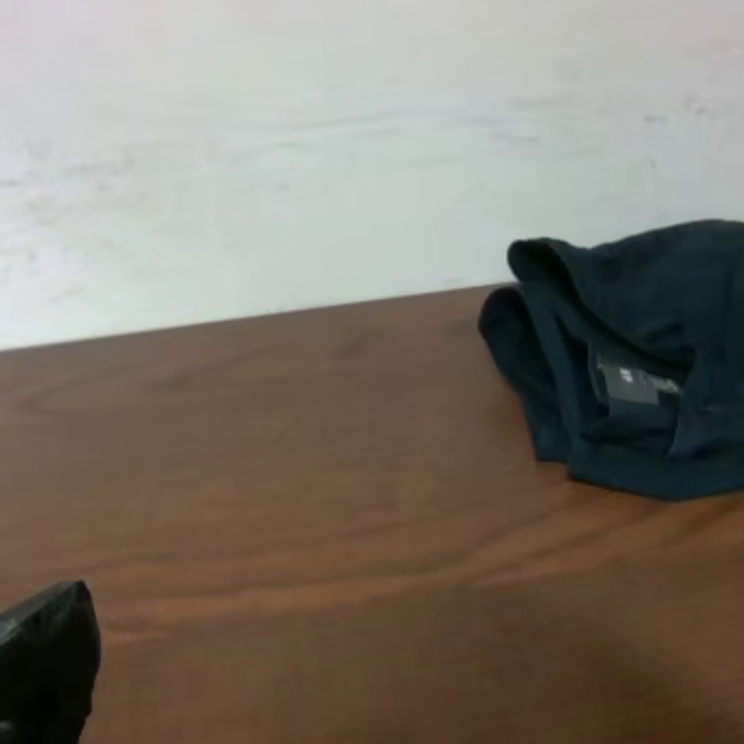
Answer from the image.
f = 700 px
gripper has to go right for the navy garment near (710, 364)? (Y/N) Y
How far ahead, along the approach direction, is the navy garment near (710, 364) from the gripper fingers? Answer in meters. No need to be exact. Approx. 0.31 m.
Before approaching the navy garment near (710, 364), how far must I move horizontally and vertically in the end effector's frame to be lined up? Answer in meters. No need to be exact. Right: 0.17 m; down: 0.09 m.
